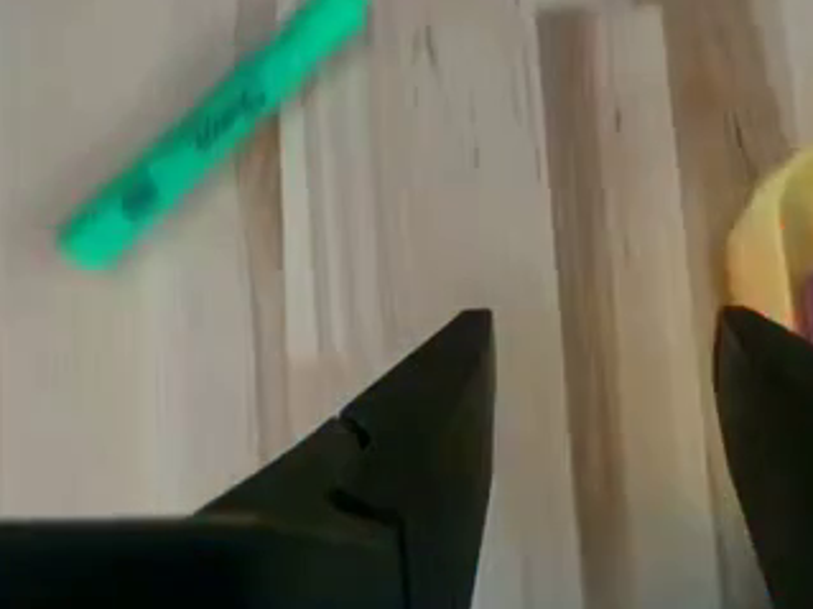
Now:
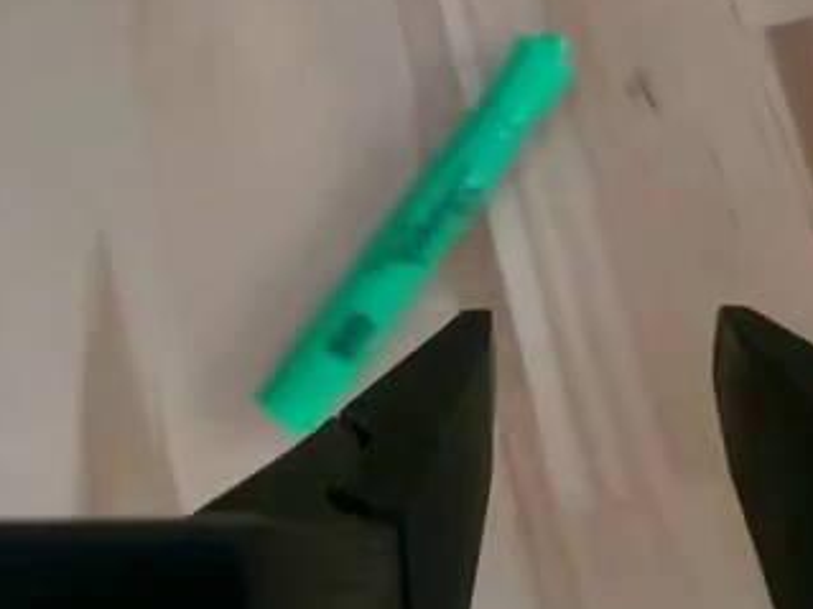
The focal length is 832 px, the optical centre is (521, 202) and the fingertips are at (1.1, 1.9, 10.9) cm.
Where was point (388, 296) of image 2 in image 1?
[178, 174]
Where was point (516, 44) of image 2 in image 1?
out of view
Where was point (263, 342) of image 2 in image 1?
[69, 191]
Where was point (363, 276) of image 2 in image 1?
[159, 155]
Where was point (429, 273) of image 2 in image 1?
[215, 162]
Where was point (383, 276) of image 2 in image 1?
[176, 157]
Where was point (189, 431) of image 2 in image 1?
out of view
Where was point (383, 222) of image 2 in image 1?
[185, 114]
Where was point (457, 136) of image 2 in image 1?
[259, 54]
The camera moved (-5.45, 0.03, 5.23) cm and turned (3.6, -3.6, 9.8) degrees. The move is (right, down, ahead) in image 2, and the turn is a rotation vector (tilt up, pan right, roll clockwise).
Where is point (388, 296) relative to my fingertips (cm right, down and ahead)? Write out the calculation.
In image 1: (178, 174)
Lens distortion: small
With the camera's turn undone = (178, 174) rotated by (-3.6, 3.6, -9.8) degrees = (241, 279)
Shift in x = 241 - 388 = -147 px
Pixels from centre = 241 - 521 = -280 px
Depth = (focal length · move right - pixels from centre · move ahead) / shift = (832 · (-5.45) - (-280) · 5.23) / (-147) = (-4534.4 - (-1464.4)) / (-147) = -3070 / (-147) = 20.9 cm
Right of the camera = (x - centre x) · depth / focal length = (388 - 521) · 20.9 / 832 = -3.3 cm
Down from the camera = (y - centre y) · depth / focal length = (296 - 202) · 20.9 / 832 = 2.4 cm
Offset = (right, down, depth) - fingertips = (-3.3, 2.4, 20.9) - (1.1, 1.9, 10.9) = (-4.4, 0.5, 10.0) cm
If I closed now, would that point be between the fingertips? no
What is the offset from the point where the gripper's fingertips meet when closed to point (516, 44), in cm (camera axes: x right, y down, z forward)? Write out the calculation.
In image 1: out of view, so can't triangulate
Depth by eye ≈ 21.5 cm
Right of the camera = (x - centre x) · depth / focal length = (516 - 521) · 21.5 / 832 = -0.1 cm
Down from the camera = (y - centre y) · depth / focal length = (44 - 202) · 21.5 / 832 = -4.1 cm
Offset = (right, down, depth) - fingertips = (-0.1, -4.1, 21.5) - (1.1, 1.9, 10.9) = (-1.2, -6.0, 10.6) cm
If I closed now, would that point be between the fingertips? no
